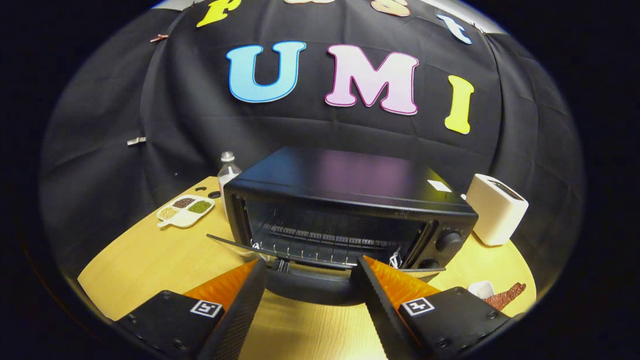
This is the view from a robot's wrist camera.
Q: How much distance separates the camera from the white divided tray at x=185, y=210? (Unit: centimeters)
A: 42.8
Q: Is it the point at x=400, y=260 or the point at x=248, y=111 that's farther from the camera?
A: point at x=248, y=111
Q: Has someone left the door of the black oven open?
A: Yes, the oven door is hanging open.
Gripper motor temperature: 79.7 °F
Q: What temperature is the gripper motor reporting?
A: 79.7 °F
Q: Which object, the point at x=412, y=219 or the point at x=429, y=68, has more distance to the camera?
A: point at x=429, y=68
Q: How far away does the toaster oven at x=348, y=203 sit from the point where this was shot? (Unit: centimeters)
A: 19.4
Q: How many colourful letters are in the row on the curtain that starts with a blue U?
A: Three
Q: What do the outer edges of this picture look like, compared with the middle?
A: The corners are black, leaving a rounded, fisheye-style view in the middle.
